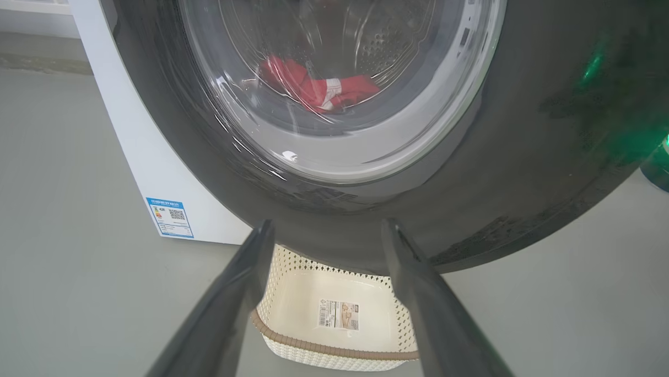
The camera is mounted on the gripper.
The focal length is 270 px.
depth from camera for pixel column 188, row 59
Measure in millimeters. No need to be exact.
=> around 302 millimeters
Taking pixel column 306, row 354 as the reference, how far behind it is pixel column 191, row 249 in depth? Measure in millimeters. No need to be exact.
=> around 216 millimeters
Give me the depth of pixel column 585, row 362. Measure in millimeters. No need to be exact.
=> around 510 millimeters
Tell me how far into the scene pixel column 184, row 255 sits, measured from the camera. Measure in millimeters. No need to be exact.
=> around 551 millimeters
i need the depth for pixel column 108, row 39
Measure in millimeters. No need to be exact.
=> around 294 millimeters
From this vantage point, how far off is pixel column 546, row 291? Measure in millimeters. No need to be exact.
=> around 623 millimeters
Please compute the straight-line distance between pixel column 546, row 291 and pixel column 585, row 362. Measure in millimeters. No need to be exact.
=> around 151 millimeters
